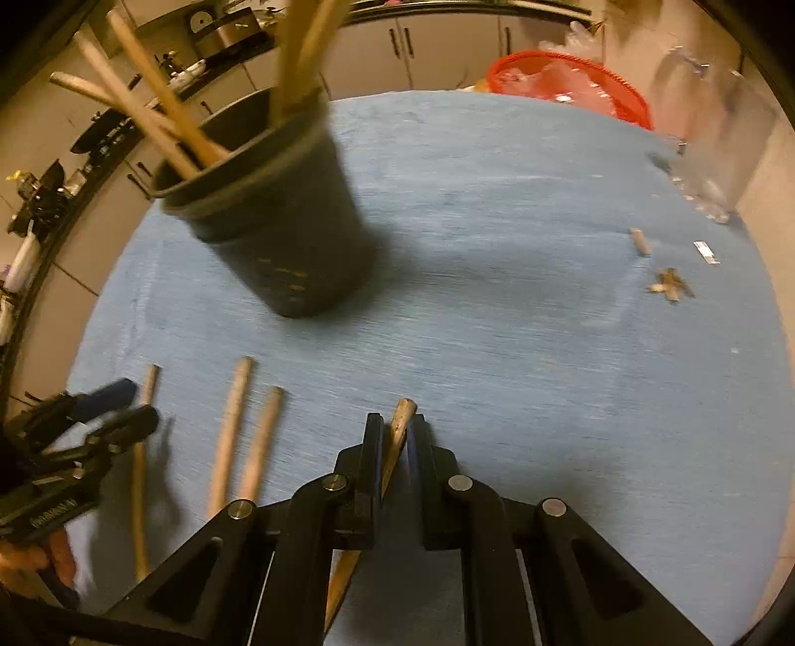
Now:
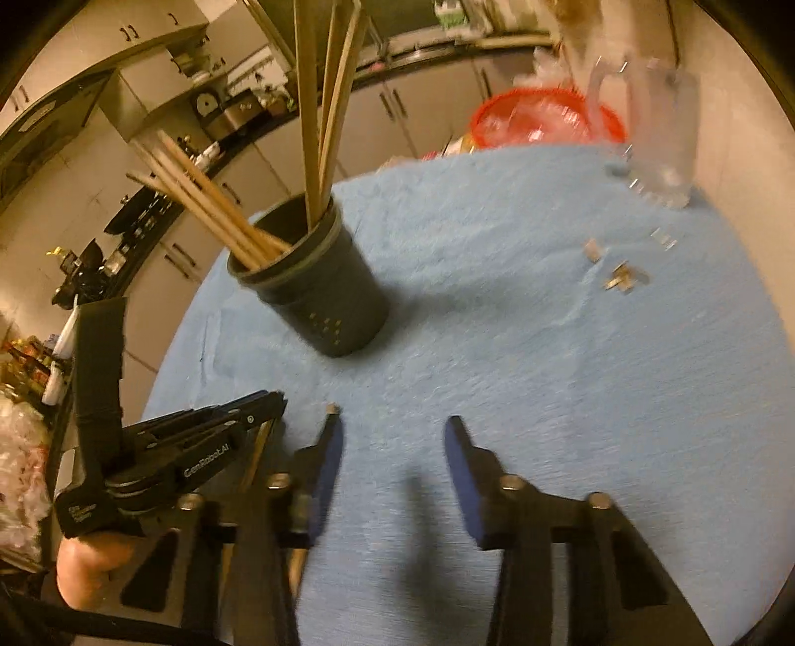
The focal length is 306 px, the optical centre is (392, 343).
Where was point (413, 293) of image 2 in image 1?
[411, 241]
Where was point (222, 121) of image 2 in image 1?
[214, 38]
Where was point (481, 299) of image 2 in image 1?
[503, 268]
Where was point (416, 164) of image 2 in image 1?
[428, 93]
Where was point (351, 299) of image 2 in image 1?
[326, 241]
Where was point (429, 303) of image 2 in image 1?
[431, 259]
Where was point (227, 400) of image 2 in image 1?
[157, 357]
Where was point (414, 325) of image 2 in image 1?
[408, 288]
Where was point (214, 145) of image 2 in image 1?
[200, 62]
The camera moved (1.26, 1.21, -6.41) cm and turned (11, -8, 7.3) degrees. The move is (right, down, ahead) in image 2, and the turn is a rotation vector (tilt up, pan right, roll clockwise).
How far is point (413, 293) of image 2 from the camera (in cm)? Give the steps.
Match in image 1: (411, 241)
Lens distortion: small
Without the rotation = (411, 241) rotated by (-11, 8, -7.3) degrees = (444, 298)
Parallax in x = 444 - 413 = 31 px
Pixels from centre = 444 - 392 = 52 px
Depth = (focal length * move right - pixels from centre * move ahead) / parallax = (306 * 1.26 - 52 * (-6.41)) / 31 = (385.56 - (-333.32)) / 31 = 718.88 / 31 = 23.2 cm
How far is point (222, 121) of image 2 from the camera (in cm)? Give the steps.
Match in image 1: (214, 38)
Lens distortion: too large to triangulate
Estimated depth ≈ 101.7 cm
